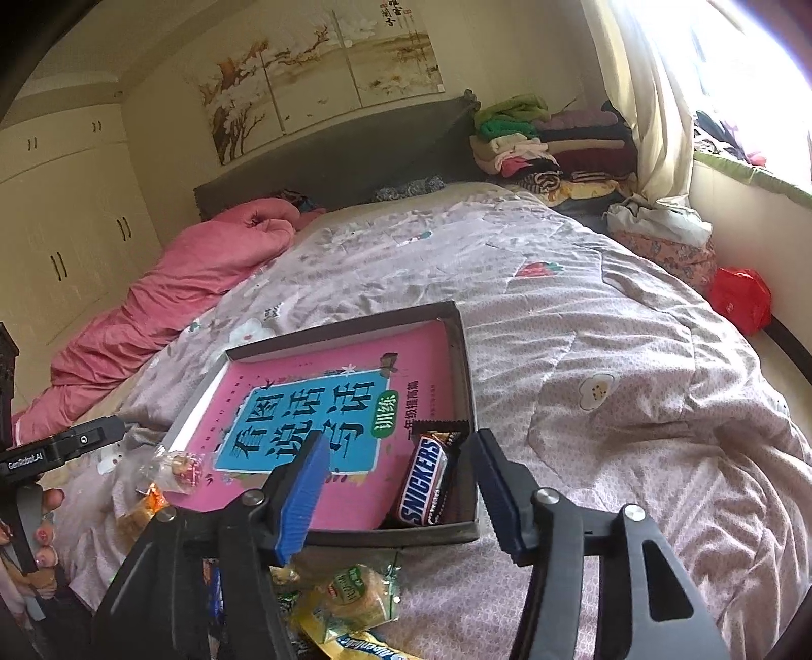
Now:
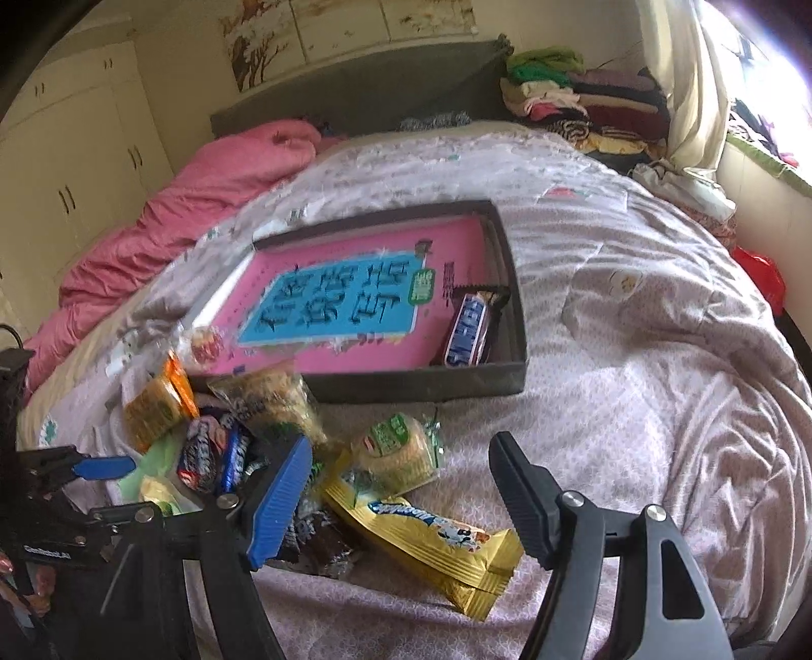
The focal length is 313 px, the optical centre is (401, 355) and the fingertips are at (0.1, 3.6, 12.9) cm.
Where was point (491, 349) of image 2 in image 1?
[447, 494]
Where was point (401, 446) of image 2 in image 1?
[360, 596]
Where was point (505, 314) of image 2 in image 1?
[465, 449]
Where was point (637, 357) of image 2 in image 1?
[610, 466]
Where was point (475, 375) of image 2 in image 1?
[426, 534]
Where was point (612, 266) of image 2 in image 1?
[582, 372]
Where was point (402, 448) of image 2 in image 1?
[361, 598]
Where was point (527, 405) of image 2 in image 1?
[482, 551]
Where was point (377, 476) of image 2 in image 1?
[342, 619]
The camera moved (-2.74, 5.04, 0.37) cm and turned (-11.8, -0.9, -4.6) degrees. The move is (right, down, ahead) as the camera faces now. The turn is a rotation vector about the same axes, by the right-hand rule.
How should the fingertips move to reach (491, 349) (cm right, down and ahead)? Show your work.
Match in image 1: (447, 494)
Lens distortion: too large to triangulate
Depth ≈ 17.4 cm
Right of the camera = (x - centre x) * depth / focal length = (491 - 401) * 17.4 / 313 = 5.0 cm
Down from the camera = (y - centre y) * depth / focal length = (349 - 355) * 17.4 / 313 = -0.3 cm
From the fingertips = (right, down, depth) - fingertips = (5.0, -0.3, 17.4) - (0.1, 3.6, 12.9) = (4.9, -3.9, 4.5) cm
Would closing now pinch that exact spot? no
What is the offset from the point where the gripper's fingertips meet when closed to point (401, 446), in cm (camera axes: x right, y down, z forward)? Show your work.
Match in image 1: (360, 596)
Lens distortion: too large to triangulate
Depth ≈ 14.1 cm
Right of the camera = (x - centre x) * depth / focal length = (401 - 401) * 14.1 / 313 = 0.0 cm
Down from the camera = (y - centre y) * depth / focal length = (446 - 355) * 14.1 / 313 = 4.1 cm
From the fingertips = (right, down, depth) - fingertips = (0.0, 4.1, 14.1) - (0.1, 3.6, 12.9) = (-0.1, 0.5, 1.2) cm
Would closing now pinch that exact spot? maybe
